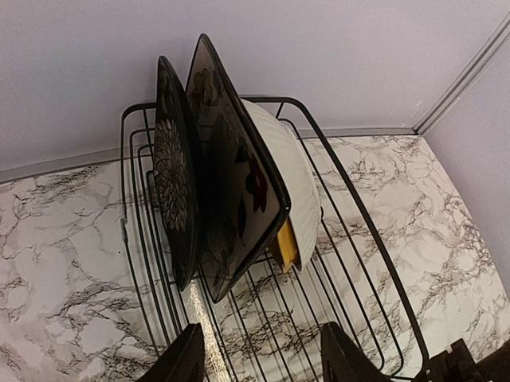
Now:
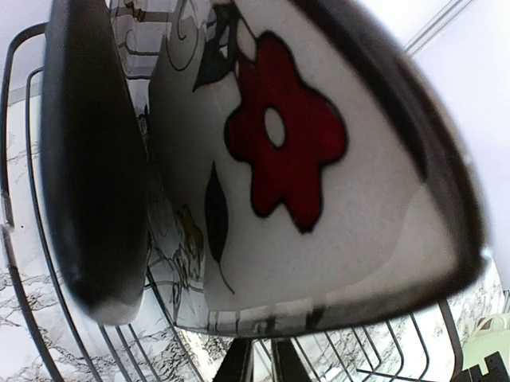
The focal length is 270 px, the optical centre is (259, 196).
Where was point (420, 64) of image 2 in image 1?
[442, 128]
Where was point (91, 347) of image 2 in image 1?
[160, 338]
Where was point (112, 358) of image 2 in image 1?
hidden
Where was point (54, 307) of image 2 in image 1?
[138, 309]
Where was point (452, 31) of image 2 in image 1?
[469, 94]
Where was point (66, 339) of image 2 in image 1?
[143, 331]
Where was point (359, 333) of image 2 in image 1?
hidden
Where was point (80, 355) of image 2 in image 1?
[151, 343]
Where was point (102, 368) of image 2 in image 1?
hidden
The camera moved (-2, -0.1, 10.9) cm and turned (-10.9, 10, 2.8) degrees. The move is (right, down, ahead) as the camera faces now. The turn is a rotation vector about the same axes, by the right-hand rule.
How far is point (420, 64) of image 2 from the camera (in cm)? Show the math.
In image 1: (442, 128)
Lens distortion: too large to triangulate
Depth by eye ≈ 57.7 cm
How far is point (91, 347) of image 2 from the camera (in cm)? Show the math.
In image 1: (160, 338)
Lens distortion: too large to triangulate
Depth by eye ≈ 16.4 cm
